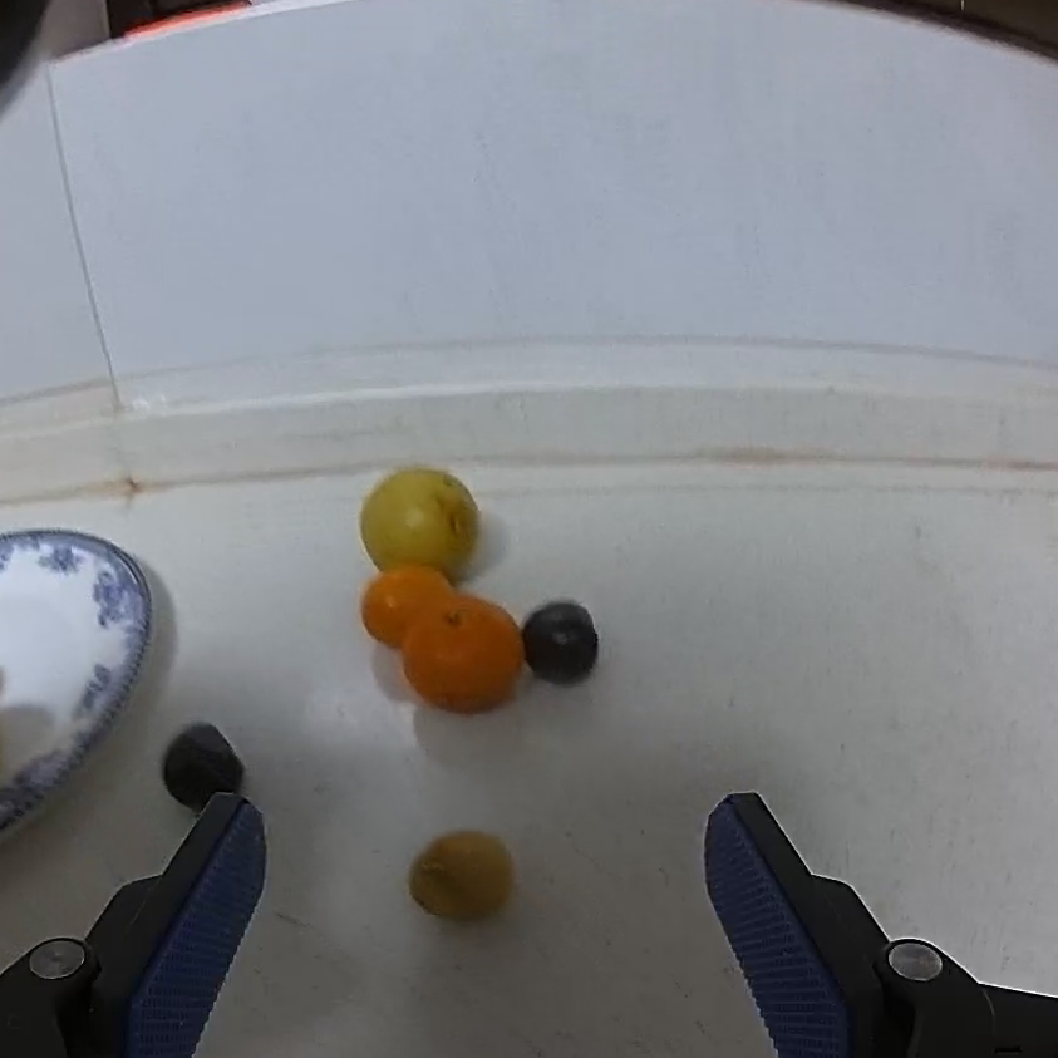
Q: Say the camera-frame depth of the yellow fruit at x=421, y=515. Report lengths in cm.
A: 29.6 cm.
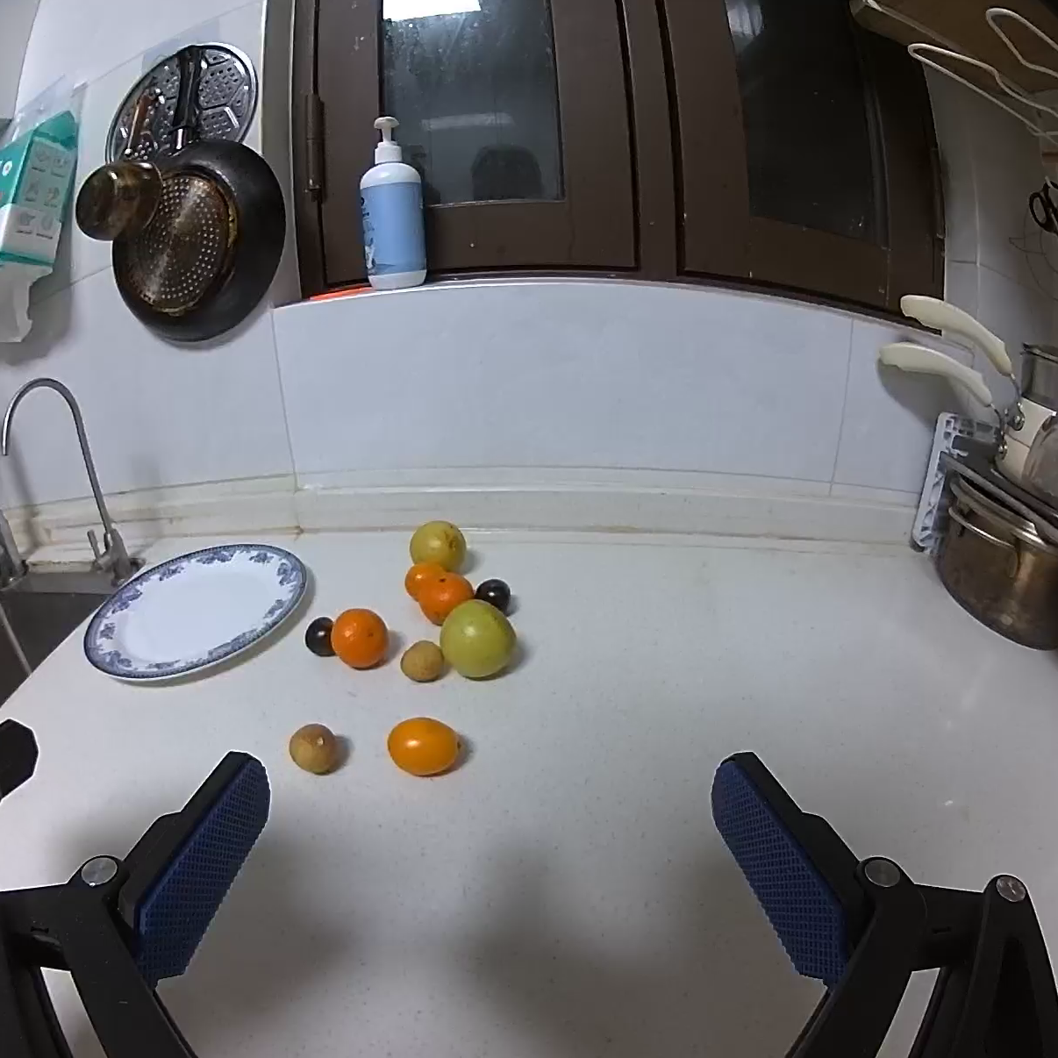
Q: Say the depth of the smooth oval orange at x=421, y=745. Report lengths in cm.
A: 27.1 cm.
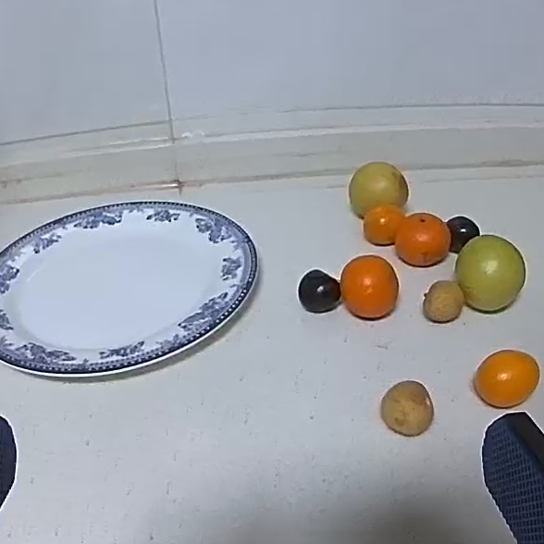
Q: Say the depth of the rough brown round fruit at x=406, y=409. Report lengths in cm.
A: 27.1 cm.
